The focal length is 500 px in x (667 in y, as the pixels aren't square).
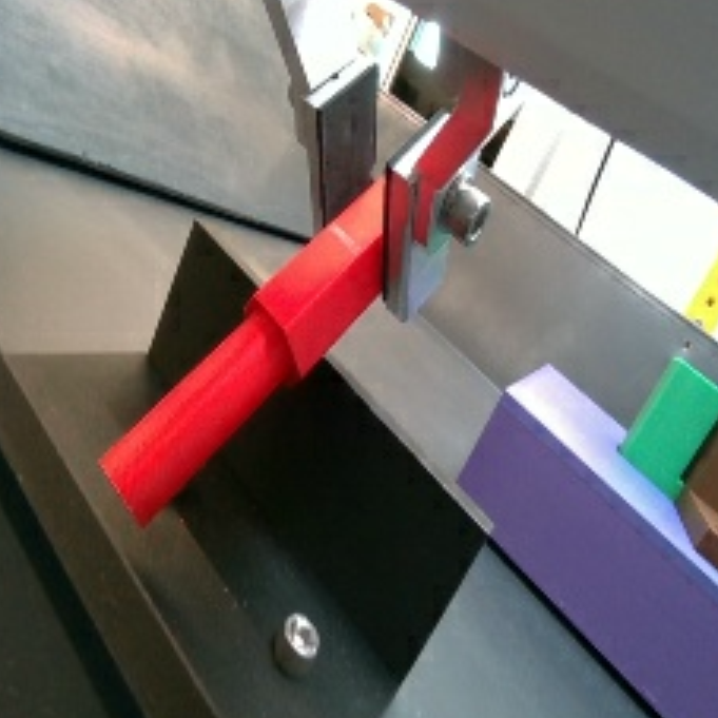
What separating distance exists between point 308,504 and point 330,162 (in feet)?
0.24

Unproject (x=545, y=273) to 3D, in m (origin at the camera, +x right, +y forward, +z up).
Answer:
(0.201, 0.534, 0.069)

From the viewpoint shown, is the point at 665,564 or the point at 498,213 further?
the point at 498,213

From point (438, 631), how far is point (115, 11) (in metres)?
0.34

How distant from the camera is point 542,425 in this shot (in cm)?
23.4

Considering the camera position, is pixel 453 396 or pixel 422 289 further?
pixel 453 396

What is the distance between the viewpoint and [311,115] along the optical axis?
0.415 feet

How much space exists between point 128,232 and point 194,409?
0.18m

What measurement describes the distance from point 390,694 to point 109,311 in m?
0.15

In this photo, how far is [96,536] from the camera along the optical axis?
0.234 ft

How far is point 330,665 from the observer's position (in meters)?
0.12

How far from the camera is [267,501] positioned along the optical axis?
0.15m

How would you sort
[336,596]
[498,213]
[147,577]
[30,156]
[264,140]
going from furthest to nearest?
1. [498,213]
2. [264,140]
3. [30,156]
4. [336,596]
5. [147,577]

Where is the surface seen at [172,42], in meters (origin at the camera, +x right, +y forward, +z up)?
(-0.138, 0.358, 0.175)

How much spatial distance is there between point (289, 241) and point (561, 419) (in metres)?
0.28

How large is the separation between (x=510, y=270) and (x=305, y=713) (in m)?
0.49

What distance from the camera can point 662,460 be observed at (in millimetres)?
297

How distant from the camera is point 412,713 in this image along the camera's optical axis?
14.0 centimetres

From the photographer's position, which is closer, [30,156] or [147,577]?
[147,577]

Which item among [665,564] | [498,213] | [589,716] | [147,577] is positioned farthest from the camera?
[498,213]

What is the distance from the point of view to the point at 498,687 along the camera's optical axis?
17.1 centimetres

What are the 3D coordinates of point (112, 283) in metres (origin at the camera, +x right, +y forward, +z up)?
(-0.108, 0.213, 0.025)

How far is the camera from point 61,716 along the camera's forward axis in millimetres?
89
